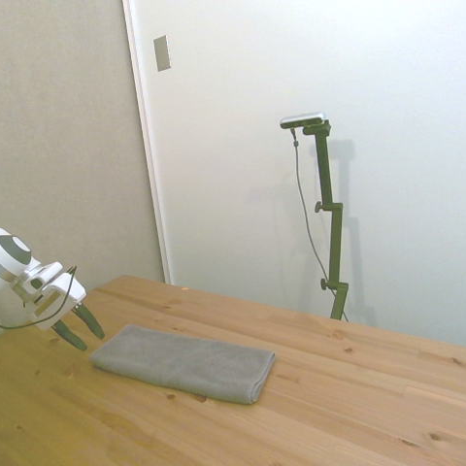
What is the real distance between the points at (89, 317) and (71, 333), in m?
0.096
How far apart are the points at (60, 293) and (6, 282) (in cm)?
11.5
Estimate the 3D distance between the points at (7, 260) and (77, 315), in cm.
20.2
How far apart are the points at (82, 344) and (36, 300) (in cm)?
16.2
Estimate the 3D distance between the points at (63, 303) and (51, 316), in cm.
6.9
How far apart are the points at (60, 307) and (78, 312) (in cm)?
4.3
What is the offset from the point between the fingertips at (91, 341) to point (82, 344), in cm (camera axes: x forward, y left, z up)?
2.3, 2.9, -1.4
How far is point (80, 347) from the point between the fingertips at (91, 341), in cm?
4.1
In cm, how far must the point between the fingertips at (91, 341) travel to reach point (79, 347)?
4.1
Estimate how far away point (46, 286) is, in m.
0.845
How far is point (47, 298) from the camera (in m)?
0.884
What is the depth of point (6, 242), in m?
0.780
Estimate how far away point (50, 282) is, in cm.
83.7
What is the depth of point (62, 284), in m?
0.837
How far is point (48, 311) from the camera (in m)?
0.902
